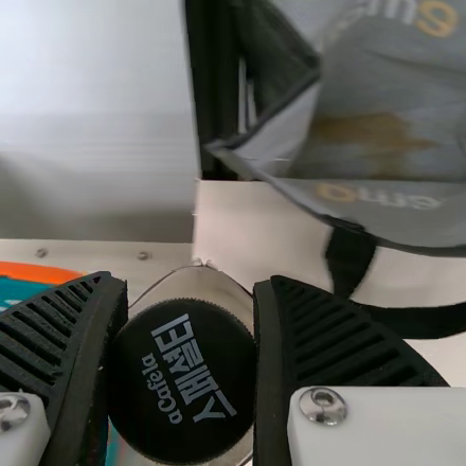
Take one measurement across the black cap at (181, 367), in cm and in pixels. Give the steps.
True size ≈ 3.9 cm
Edges: (181, 299), (181, 464)
Size in the image = 464 − 299 = 165 px
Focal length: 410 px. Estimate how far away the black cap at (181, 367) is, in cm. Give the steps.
Depth = focal length × true size / size in the image = 410 × 3.9 / 165 = 9.7 cm
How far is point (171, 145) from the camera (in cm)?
64.8
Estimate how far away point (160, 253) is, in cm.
55.5
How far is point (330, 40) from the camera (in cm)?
41.0
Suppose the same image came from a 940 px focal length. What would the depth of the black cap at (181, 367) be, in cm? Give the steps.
Depth = focal length × true size / size in the image = 940 × 3.9 / 165 = 22.2 cm
